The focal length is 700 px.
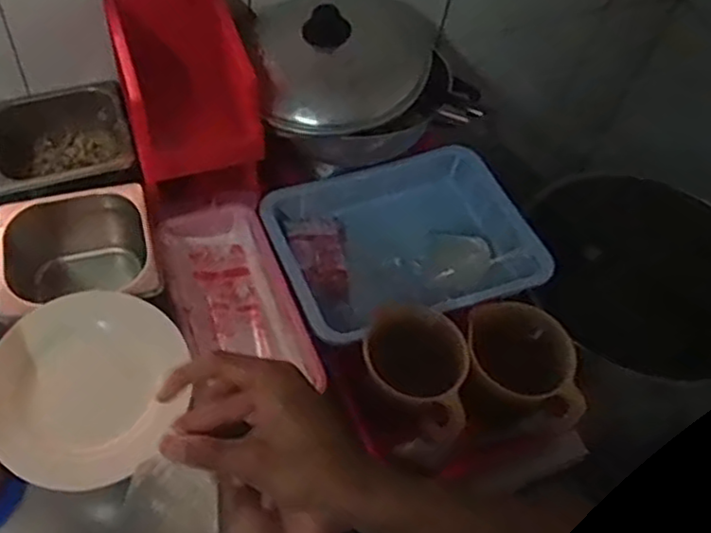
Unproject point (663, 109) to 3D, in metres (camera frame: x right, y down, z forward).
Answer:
(0.492, -0.254, 1.203)

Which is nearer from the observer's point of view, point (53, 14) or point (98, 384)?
point (98, 384)

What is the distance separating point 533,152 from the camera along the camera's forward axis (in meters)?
1.352

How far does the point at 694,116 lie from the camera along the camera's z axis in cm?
118.3

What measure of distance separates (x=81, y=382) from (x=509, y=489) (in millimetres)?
471

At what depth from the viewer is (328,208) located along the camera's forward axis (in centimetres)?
90.8

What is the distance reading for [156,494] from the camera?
0.460 meters

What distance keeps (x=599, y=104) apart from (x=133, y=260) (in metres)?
0.846

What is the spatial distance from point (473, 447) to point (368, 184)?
1.174ft

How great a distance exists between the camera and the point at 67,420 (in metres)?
0.624

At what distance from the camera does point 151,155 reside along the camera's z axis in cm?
75.5

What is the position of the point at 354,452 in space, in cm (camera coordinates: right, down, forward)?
(-0.1, 11.6, 44.6)

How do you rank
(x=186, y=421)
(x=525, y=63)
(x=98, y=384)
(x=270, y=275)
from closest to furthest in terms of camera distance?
1. (x=186, y=421)
2. (x=98, y=384)
3. (x=270, y=275)
4. (x=525, y=63)

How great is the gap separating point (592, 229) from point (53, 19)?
861mm

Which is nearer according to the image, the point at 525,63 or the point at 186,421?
the point at 186,421

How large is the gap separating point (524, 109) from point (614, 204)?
0.261 metres

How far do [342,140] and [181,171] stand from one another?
0.618 feet

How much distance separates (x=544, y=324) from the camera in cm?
73.5

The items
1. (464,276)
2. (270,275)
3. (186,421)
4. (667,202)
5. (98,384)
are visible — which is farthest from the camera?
(667,202)

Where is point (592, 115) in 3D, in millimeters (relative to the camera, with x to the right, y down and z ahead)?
(408, -263, 1283)

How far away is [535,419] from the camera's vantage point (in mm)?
761

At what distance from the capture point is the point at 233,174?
80.7 centimetres

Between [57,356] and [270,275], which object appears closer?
[57,356]
